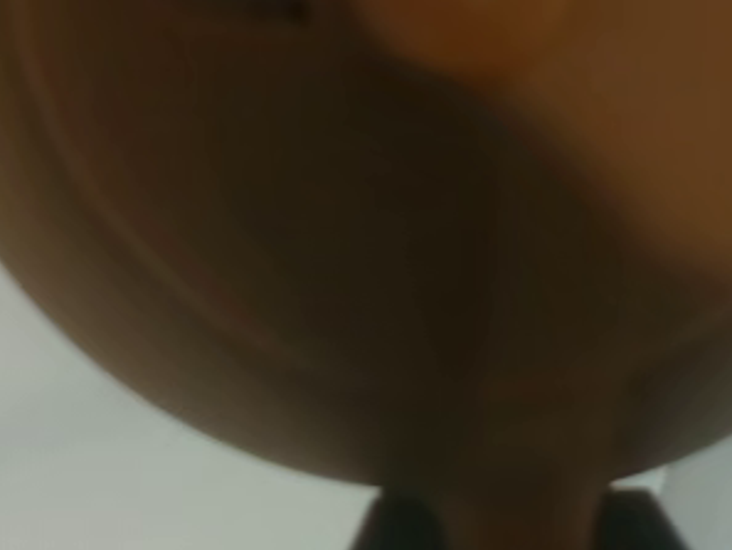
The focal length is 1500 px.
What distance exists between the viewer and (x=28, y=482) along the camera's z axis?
0.29 metres

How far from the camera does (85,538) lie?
309 mm

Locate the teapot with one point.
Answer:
[459,75]

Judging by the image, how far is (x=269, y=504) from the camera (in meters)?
0.35

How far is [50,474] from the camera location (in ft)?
0.95

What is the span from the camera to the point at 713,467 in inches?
19.75
